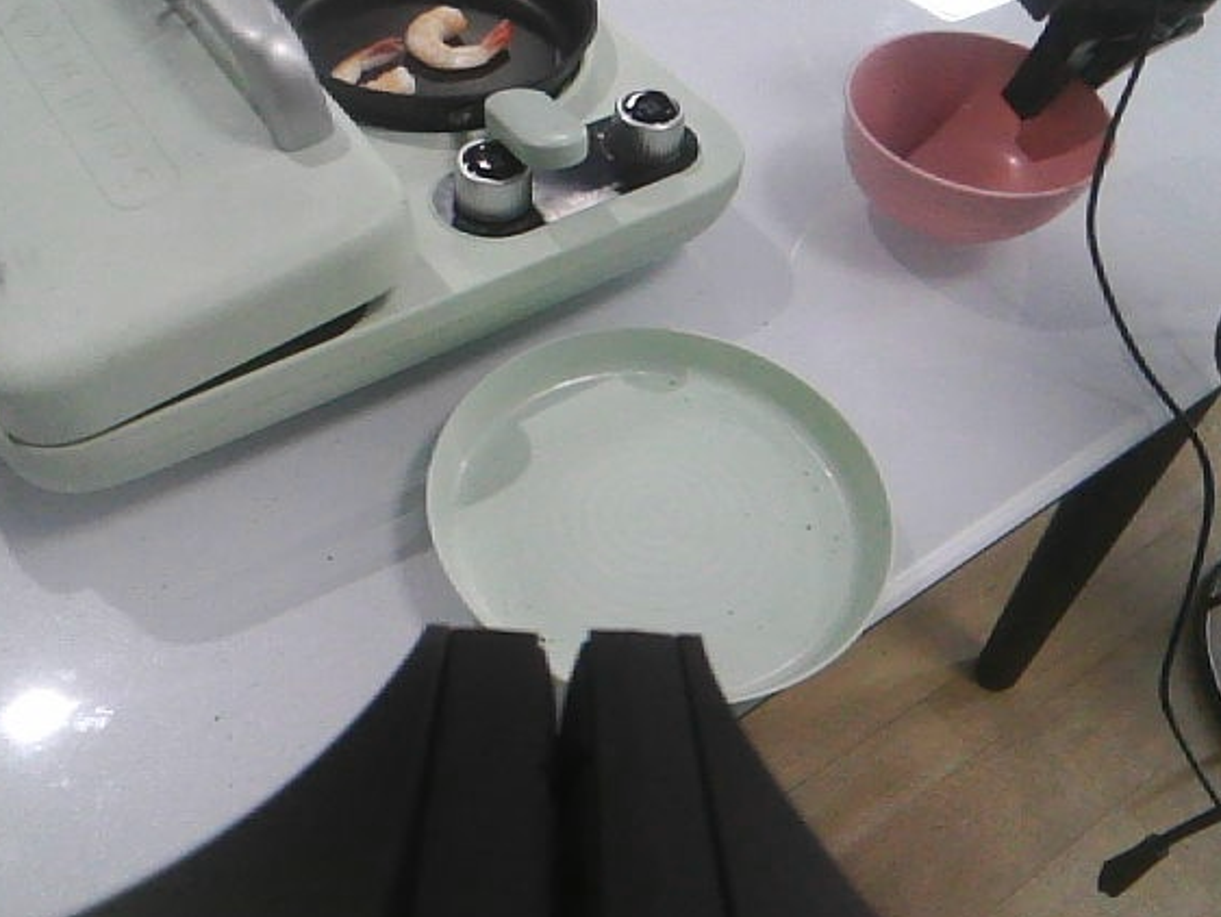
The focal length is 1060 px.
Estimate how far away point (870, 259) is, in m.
0.555
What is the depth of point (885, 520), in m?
0.427
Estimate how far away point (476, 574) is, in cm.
41.3
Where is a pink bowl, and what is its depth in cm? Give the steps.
Pixel: (917, 79)
Edge pixels: (846, 97), (1089, 178)
Size in pixels = √((1089 − 846)² + (178 − 97)²) = 256 px
Actual size ≈ 13.0 cm
Depth = focal length × actual size ÷ size in pixels = 1060 × 13.0 ÷ 256 = 53.8 cm
